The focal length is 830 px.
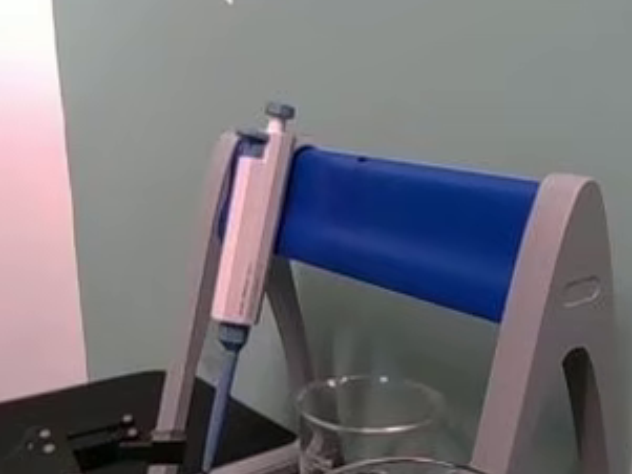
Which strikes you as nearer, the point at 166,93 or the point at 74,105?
the point at 166,93

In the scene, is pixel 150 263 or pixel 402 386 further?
pixel 150 263

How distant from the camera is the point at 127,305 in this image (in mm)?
990

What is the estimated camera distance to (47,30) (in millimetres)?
1018

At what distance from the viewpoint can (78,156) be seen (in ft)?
3.42

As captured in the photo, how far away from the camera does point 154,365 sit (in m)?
0.95

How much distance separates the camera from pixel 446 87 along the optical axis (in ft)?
1.76

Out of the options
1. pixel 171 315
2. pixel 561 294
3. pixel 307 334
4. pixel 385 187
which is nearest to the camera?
pixel 561 294

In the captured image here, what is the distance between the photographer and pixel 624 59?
1.418 ft

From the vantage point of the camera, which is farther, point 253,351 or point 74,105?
point 74,105

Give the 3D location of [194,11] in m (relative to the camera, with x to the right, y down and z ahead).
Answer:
(-0.108, -0.201, 0.776)

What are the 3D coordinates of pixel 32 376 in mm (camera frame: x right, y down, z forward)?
(-369, 184, 1086)

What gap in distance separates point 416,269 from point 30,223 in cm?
74.1

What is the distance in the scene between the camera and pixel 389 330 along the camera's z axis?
616 mm

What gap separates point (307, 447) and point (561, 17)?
28.6cm

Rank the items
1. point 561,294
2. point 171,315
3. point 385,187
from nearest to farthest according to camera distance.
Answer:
point 561,294 < point 385,187 < point 171,315

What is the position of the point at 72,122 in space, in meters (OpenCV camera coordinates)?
(-0.295, -0.136, 1.044)

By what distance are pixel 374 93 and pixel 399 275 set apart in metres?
0.20

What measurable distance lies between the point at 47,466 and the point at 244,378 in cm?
41.3

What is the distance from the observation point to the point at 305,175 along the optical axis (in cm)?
51.0

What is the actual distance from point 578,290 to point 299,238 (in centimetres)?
18.8

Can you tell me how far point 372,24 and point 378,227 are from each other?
193mm

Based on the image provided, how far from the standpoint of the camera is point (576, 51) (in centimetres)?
45.5
